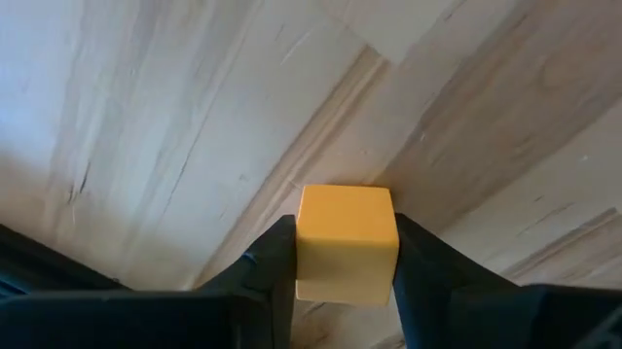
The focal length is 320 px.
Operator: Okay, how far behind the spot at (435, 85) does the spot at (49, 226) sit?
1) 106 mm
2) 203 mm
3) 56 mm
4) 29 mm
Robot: 3)
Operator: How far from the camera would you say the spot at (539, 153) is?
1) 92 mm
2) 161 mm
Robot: 1)
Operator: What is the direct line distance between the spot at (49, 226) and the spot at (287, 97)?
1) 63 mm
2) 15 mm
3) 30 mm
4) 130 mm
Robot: 4)
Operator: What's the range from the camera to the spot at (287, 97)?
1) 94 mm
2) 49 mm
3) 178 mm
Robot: 1)
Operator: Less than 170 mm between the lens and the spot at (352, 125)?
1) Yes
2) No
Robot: 1)
